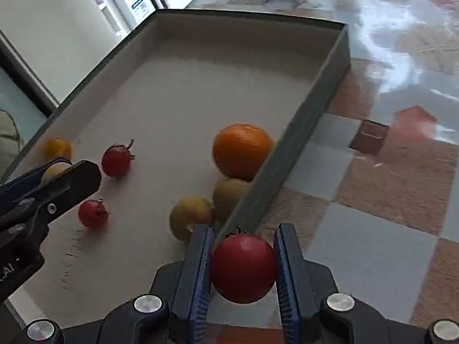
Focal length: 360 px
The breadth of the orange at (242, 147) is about 3 centimeters.
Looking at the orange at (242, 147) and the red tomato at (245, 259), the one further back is the orange.
